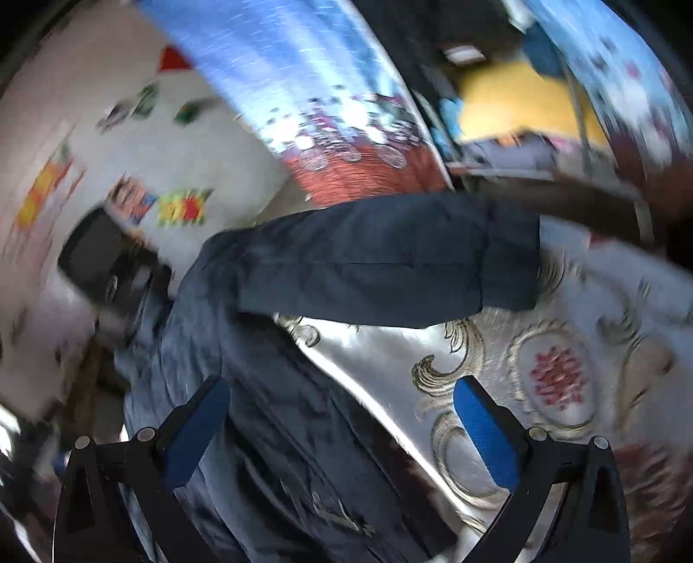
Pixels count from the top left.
For point 270,191 and point 204,164, how much farther from the camera is the first? Use cm. Number only. Answer: 41.9
Distance from camera: which is greater, point 283,114 or point 470,88? Answer: point 283,114
What's nearer the camera in this picture, point 465,494 or point 480,248? Answer: point 465,494
Camera distance of point 407,490? Use cm. Number only. Answer: 13.8
How far is point 470,88 away from point 480,248? Use cm. Number only. Answer: 75.8
Length of the straight line joining point 283,114 and point 204,164? Use cm. Number only. Answer: 129.8
dist point 270,191 to point 407,490? Use cm. Number only. Answer: 228.9
